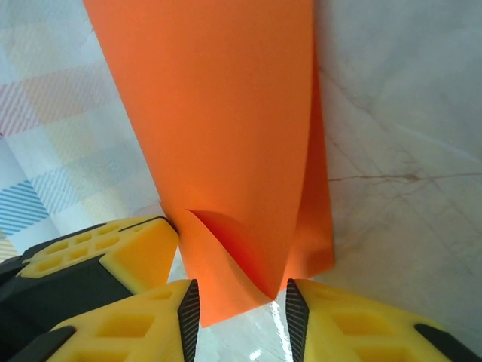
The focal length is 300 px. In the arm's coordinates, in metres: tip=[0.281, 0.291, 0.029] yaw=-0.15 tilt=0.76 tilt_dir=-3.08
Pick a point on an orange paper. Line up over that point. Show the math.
Orange paper: at (216, 75)
Spot straight below the gripper: (275, 262)
Offset right in the image ≈ -0.023 m
Offset up in the image ≈ 0.059 m
Image right, in the arm's axes = (cos(yaw), sin(yaw)) = (cos(-0.15), sin(-0.15)) = (0.989, -0.149)
Image up, in the arm's axes = (-sin(yaw), cos(yaw)) = (0.149, 0.989)
Move = offset right × image right + offset up × image up = -0.023 × (0.989, -0.149) + 0.059 × (0.149, 0.989) = (-0.014, 0.062) m
Target = tip + move = (0.281, 0.291) + (-0.014, 0.062) = (0.267, 0.353) m
Distance to move = √((-0.014)² + 0.062²) = 0.064 m
Already lined up (within 0.02 m)? 0.064 ≥ 0.02, so no
